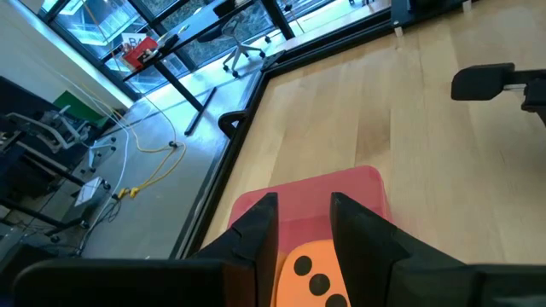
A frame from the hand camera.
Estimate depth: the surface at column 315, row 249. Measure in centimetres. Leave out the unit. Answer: 24.8
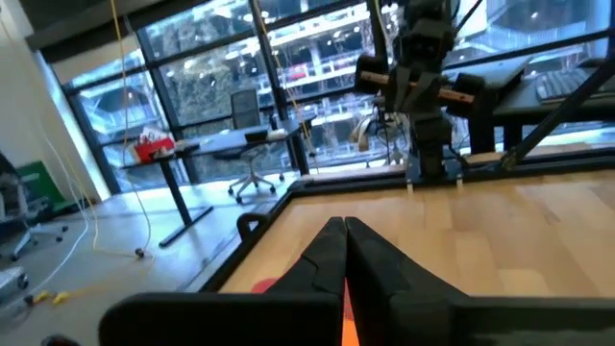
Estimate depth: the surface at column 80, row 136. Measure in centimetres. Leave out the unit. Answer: 389.4
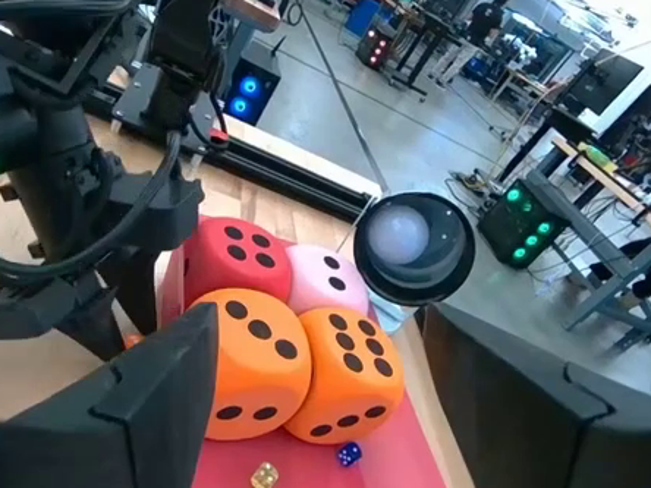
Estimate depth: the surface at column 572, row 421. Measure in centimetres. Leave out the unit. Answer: 6.4
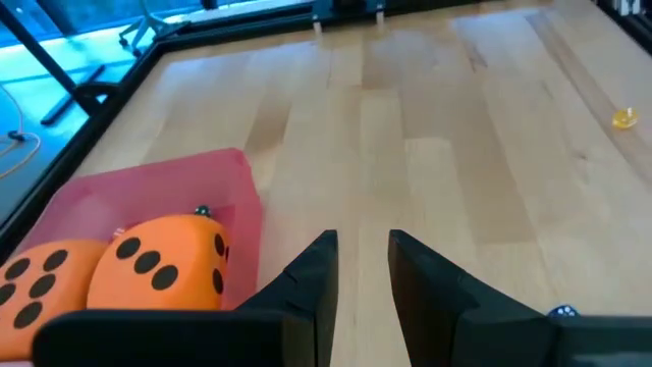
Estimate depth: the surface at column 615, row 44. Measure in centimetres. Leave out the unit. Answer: 43.1
